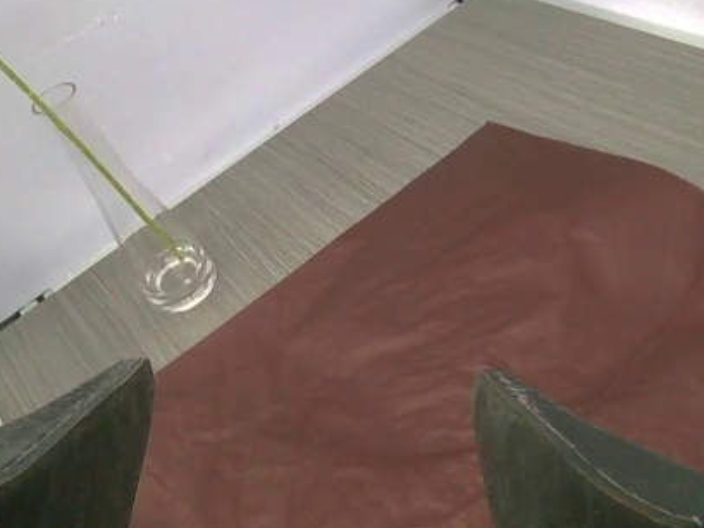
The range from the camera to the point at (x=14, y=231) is 0.690 m.
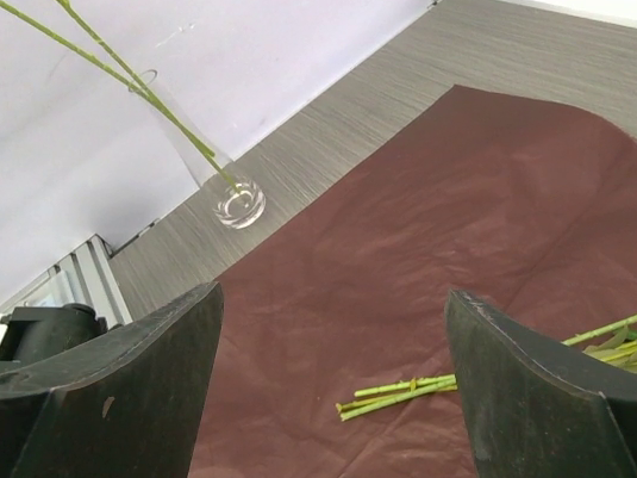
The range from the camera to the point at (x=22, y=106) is 0.606 m.
